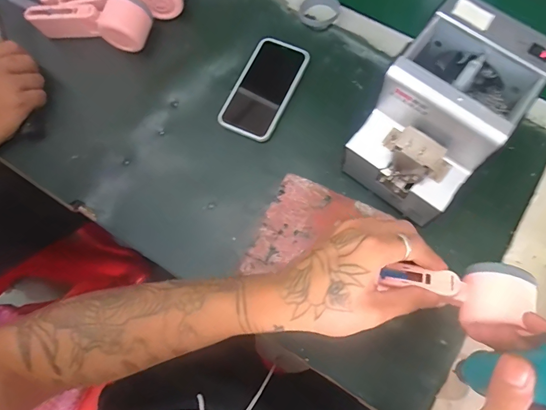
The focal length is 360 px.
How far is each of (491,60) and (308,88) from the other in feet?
0.737

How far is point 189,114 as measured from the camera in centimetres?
49.1

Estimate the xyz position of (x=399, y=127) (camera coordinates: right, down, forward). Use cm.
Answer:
(13.8, -8.4, 37.6)

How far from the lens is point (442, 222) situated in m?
0.413

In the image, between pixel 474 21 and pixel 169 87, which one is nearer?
pixel 474 21

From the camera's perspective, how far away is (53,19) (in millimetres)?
500

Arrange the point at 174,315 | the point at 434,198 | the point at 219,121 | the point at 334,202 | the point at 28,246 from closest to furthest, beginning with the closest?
the point at 174,315 < the point at 434,198 < the point at 334,202 < the point at 219,121 < the point at 28,246

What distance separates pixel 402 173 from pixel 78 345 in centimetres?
33.0

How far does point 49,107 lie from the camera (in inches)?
19.75

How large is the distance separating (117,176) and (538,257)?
53.4cm

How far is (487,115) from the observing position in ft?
0.978

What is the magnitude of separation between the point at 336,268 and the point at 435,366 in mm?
216

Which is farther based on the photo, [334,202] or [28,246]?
[28,246]

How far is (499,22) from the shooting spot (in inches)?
12.52

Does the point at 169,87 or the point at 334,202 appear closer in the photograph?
the point at 334,202

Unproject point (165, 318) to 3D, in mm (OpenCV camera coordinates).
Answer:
(-87, 93, 305)

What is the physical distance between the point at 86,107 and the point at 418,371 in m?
0.527

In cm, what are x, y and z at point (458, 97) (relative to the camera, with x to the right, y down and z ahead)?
(16.7, -9.7, 30.7)

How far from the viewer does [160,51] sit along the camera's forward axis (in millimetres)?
517

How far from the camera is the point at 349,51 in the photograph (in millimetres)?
489

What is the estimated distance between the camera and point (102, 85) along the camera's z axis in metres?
0.509

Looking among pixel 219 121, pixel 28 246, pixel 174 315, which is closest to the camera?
pixel 174 315

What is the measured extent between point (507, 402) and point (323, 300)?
0.441ft
